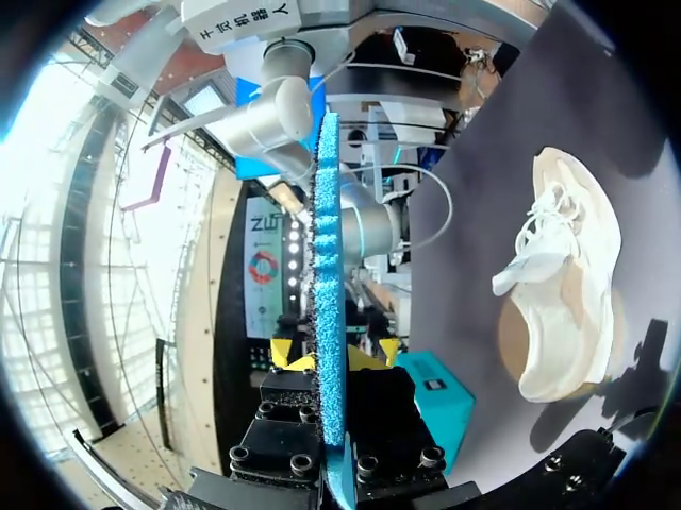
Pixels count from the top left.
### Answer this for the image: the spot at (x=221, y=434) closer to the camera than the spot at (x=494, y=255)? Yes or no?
No.

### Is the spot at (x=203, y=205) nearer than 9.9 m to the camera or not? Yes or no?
Yes.

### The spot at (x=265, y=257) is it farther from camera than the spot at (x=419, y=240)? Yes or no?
Yes.

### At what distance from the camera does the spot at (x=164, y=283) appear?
About 4.23 m from the camera.

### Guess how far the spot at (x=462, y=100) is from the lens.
Around 1.43 m.

